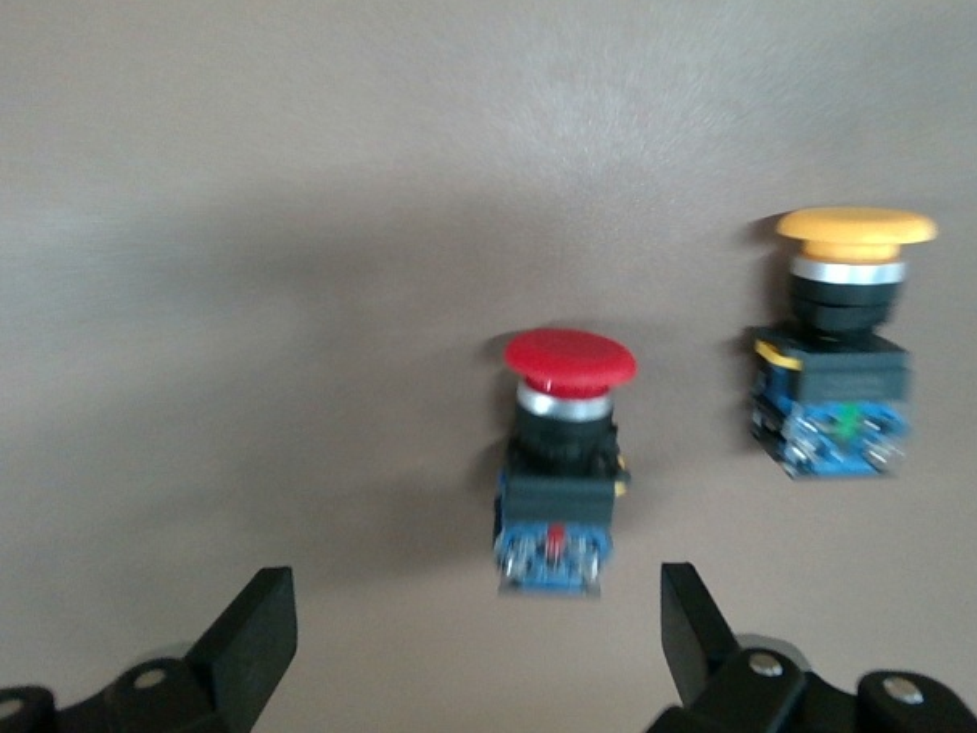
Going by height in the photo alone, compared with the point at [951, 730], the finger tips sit higher.
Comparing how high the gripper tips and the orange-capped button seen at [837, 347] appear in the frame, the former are lower.
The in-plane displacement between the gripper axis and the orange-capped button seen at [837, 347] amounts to 4 inches right and 2 inches up.
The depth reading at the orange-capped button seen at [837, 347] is 7 inches.
